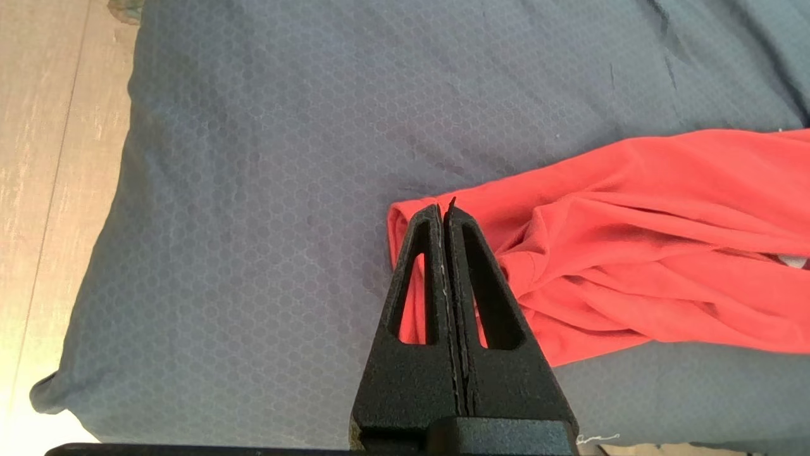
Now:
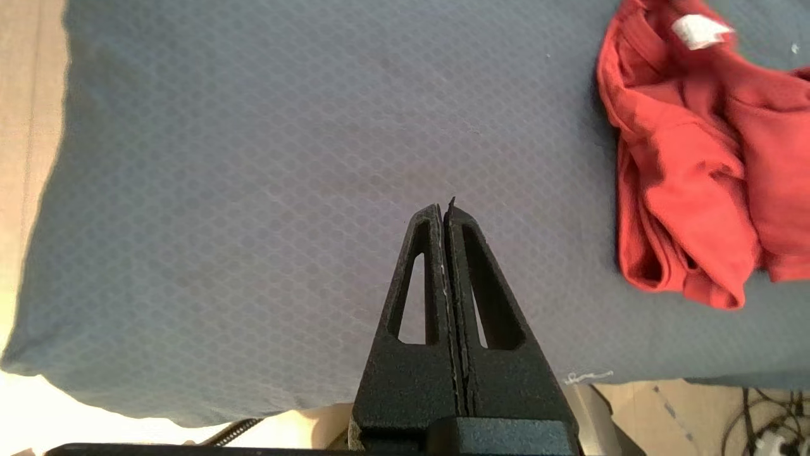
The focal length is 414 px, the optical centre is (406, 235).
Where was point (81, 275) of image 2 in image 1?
[128, 325]
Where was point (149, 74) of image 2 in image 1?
[206, 144]
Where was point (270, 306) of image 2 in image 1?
[300, 361]
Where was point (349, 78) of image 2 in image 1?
[384, 152]
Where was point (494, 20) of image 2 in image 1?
[515, 102]
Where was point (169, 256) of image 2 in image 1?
[211, 311]
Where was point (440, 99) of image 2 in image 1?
[465, 173]
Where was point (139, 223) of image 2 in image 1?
[187, 280]
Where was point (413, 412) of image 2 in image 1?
on the gripper
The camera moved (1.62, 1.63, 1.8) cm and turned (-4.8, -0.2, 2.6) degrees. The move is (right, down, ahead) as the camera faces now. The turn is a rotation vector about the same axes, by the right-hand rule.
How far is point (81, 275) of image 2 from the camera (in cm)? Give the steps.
In image 1: (128, 325)
Lens distortion: small
Without the rotation = (128, 325) rotated by (4.8, 0.2, -2.6) degrees = (138, 301)
Parallax in x = 138 - 81 = 57 px
Pixels from centre = 138 - 406 = -268 px
Depth = (focal length * move right - pixels from centre * move ahead) / parallax = (414 * 1.62 - (-268) * 1.8) / 57 = (670.68 - (-482.4)) / 57 = 1153.08 / 57 = 20.2 cm
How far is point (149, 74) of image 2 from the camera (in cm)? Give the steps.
In image 1: (206, 144)
Lens distortion: small
Without the rotation = (206, 144) rotated by (4.8, 0.2, -2.6) degrees = (199, 116)
Parallax in x = 199 - 149 = 50 px
Pixels from centre = 199 - 406 = -207 px
Depth = (focal length * move right - pixels from centre * move ahead) / parallax = (414 * 1.62 - (-207) * 1.8) / 50 = (670.68 - (-372.6)) / 50 = 1043.28 / 50 = 20.9 cm
